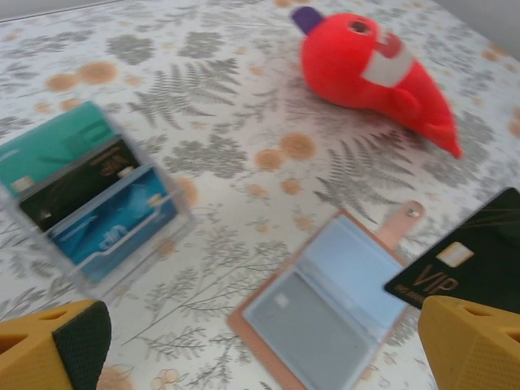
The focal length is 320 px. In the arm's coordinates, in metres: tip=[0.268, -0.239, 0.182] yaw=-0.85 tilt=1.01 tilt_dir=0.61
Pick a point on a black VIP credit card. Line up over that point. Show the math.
Black VIP credit card: pixel (466, 264)
Going straight down, the gripper lands at: (227, 364)
Error right in the image ≈ 0.074 m
Error up in the image ≈ 0.019 m
Image right, in the arm's axes = (cos(yaw), sin(yaw)) = (cos(-0.85), sin(-0.85)) = (0.660, -0.751)
Image up, in the arm's axes = (-sin(yaw), cos(yaw)) = (0.751, 0.660)
Move = error right * image right + error up * image up = 0.074 * (0.660, -0.751) + 0.019 * (0.751, 0.660) = (0.063, -0.043) m
Goal = tip + move = (0.268, -0.239) + (0.063, -0.043) = (0.331, -0.282) m
Length of the move = sqrt(0.063^2 + (-0.043)^2) = 0.076 m
Lined up before moving (within 0.02 m)? 0.076 >= 0.02, so no
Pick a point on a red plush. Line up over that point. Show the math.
Red plush: pixel (370, 69)
Going straight down, the gripper lands at: (227, 364)
Error right in the image ≈ 0.132 m
Error up in the image ≈ 0.266 m
Image right, in the arm's axes = (cos(yaw), sin(yaw)) = (cos(-0.85), sin(-0.85)) = (0.660, -0.751)
Image up, in the arm's axes = (-sin(yaw), cos(yaw)) = (0.751, 0.660)
Move = error right * image right + error up * image up = 0.132 * (0.660, -0.751) + 0.266 * (0.751, 0.660) = (0.287, 0.076) m
Goal = tip + move = (0.268, -0.239) + (0.287, 0.076) = (0.555, -0.163) m
Length of the move = sqrt(0.287^2 + 0.076^2) = 0.297 m
Lined up before moving (within 0.02 m)? 0.297 >= 0.02, so no
